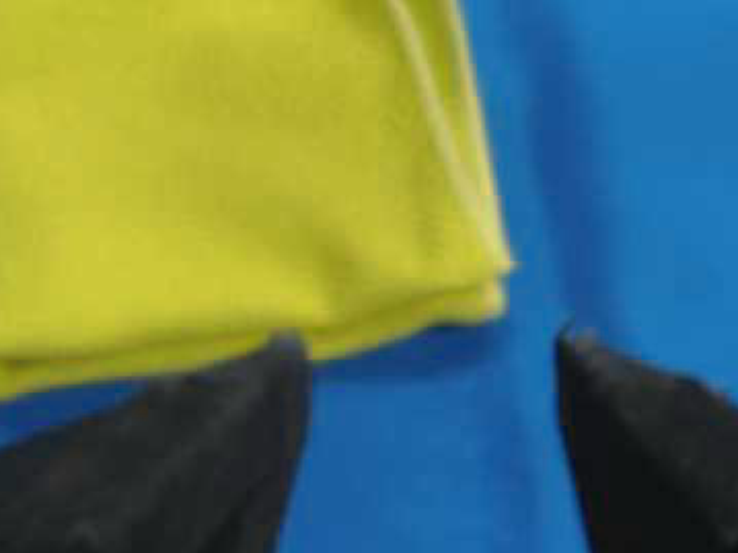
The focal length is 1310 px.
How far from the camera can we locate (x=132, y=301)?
1.064ft

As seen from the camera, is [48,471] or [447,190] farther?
[447,190]

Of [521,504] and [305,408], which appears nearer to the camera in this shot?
[305,408]

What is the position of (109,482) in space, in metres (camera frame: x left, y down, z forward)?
(0.021, 0.016, 0.104)

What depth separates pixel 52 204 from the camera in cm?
33.6

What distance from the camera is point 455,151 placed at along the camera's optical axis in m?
0.335

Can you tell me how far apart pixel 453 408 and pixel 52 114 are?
0.426ft

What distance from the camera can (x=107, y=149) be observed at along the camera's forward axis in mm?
343

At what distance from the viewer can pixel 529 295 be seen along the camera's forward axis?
342 millimetres

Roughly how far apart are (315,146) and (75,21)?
0.076 metres

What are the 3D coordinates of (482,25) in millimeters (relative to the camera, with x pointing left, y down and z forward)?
(-32, -72, 376)

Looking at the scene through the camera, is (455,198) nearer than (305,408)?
No

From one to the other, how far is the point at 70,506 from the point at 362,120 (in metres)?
0.250

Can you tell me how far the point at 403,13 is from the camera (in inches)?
13.65

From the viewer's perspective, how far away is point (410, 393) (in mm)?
334

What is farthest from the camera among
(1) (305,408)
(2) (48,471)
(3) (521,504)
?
(3) (521,504)

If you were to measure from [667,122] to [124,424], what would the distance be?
10.50 inches

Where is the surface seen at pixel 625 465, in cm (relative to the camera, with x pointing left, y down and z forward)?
(-2.5, 1.8, 12.5)

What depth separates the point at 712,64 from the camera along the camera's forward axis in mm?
365

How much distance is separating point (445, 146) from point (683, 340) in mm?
79

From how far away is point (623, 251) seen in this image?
345 mm

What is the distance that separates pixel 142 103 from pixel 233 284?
0.058 meters

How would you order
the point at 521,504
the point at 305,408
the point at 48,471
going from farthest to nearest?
the point at 521,504 → the point at 305,408 → the point at 48,471
